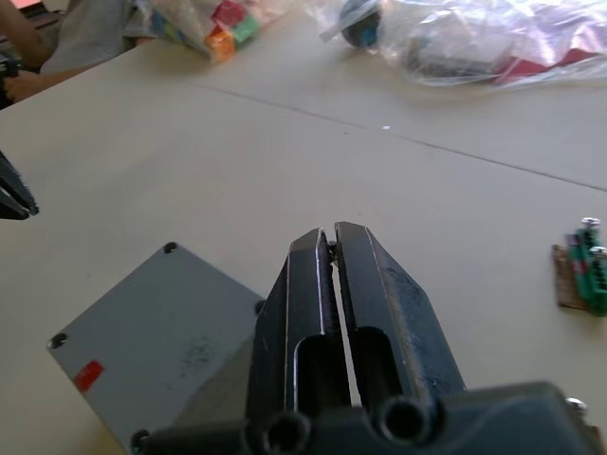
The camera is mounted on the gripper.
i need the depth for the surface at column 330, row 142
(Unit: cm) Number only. 32.4
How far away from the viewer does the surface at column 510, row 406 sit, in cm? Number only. 4.7
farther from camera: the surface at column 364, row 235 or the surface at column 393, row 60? surface at column 393, row 60
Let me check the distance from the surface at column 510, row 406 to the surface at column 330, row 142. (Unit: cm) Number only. 29.3
